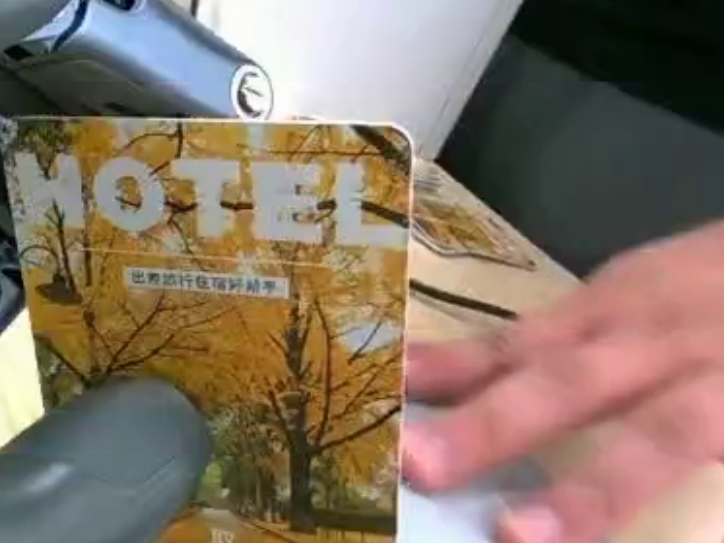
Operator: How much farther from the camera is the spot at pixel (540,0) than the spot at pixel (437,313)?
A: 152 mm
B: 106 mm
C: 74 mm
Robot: A
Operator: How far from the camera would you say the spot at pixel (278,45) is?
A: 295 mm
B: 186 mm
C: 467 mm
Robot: C
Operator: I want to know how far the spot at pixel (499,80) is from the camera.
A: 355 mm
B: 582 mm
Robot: B
